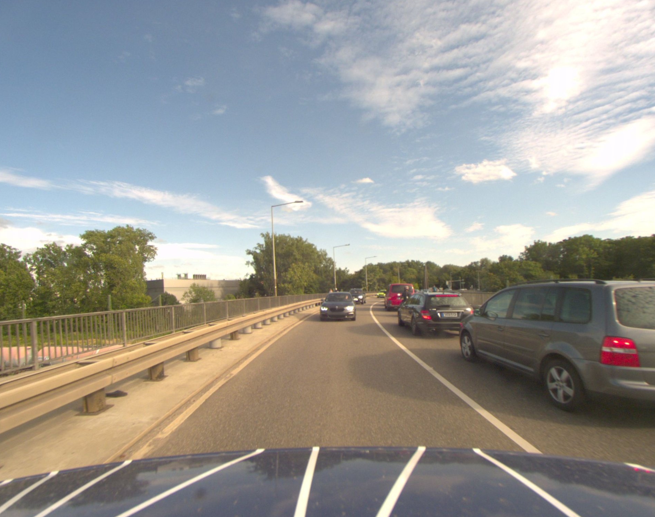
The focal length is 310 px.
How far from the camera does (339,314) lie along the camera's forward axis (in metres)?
15.7

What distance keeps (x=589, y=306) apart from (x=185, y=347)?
5753 millimetres

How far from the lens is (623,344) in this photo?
3291 millimetres

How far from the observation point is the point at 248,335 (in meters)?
9.91

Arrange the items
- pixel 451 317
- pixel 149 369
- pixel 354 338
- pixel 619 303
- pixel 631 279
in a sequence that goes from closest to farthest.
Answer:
pixel 619 303, pixel 149 369, pixel 451 317, pixel 354 338, pixel 631 279

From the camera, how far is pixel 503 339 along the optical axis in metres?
5.11

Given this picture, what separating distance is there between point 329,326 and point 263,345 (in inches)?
209

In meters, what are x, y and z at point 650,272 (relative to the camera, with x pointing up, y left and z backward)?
(-3.53, -80.00, -80.93)

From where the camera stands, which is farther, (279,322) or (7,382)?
(279,322)

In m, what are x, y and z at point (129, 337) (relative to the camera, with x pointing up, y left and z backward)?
(-2.15, 5.43, -8.18)

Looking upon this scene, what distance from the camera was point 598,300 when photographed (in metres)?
3.70

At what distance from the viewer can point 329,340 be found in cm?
996

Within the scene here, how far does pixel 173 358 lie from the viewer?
4854mm

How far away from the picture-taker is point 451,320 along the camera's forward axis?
9.22m

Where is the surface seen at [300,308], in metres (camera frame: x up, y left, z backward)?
(-3.03, 1.69, -18.86)

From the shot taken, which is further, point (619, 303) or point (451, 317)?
point (451, 317)

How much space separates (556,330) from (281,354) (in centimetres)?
580

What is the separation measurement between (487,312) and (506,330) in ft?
2.92

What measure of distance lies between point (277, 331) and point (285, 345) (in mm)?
2640

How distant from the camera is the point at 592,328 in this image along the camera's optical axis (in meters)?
3.51

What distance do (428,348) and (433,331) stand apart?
779 millimetres

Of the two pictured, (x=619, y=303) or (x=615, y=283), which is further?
(x=615, y=283)

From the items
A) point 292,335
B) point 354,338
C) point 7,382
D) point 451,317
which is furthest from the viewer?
point 292,335
